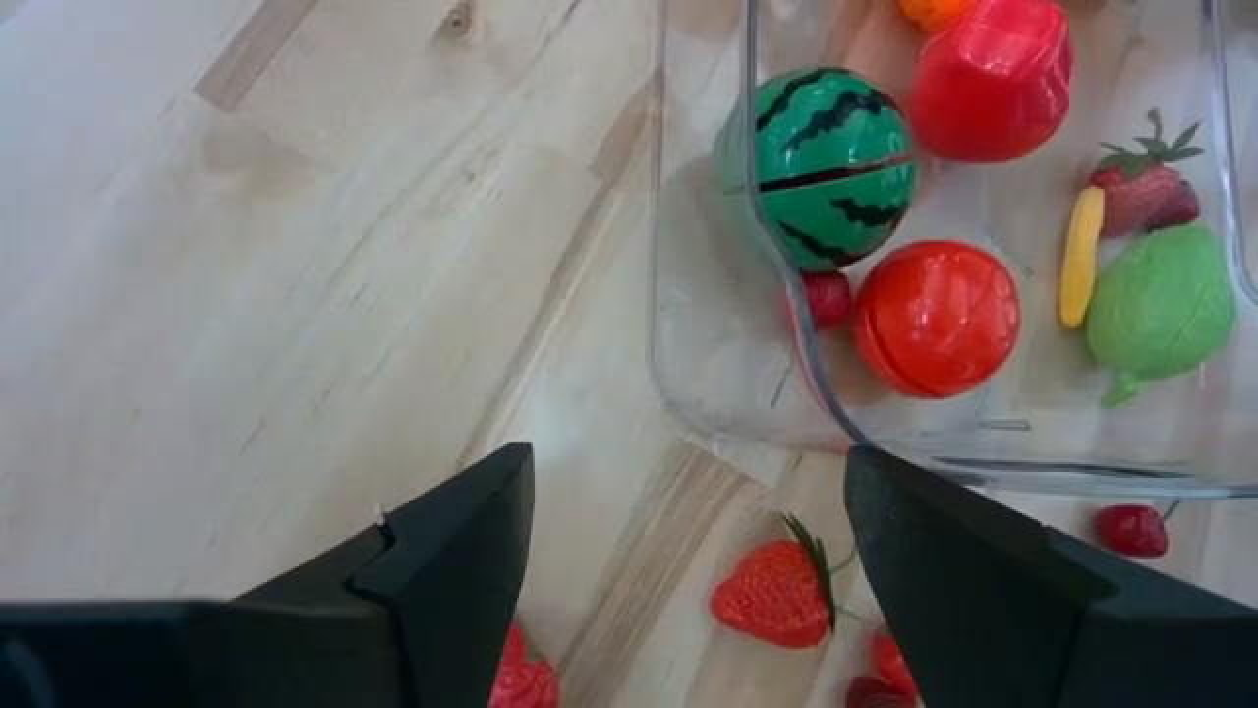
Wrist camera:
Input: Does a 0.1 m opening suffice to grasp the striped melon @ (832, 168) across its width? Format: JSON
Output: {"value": true}
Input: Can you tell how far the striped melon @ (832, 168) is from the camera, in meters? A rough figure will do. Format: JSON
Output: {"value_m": 0.18}
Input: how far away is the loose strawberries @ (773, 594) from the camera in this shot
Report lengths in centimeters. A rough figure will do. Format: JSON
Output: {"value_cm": 20}
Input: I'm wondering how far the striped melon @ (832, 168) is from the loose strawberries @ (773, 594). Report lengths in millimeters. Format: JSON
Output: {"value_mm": 129}
